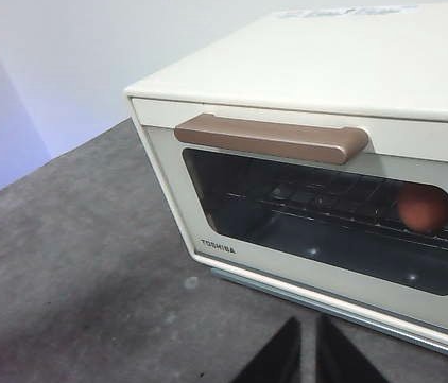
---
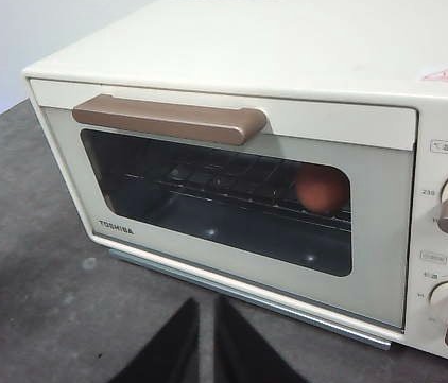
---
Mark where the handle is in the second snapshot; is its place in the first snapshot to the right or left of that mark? right
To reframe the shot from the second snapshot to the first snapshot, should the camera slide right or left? left
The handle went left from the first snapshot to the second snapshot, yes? yes
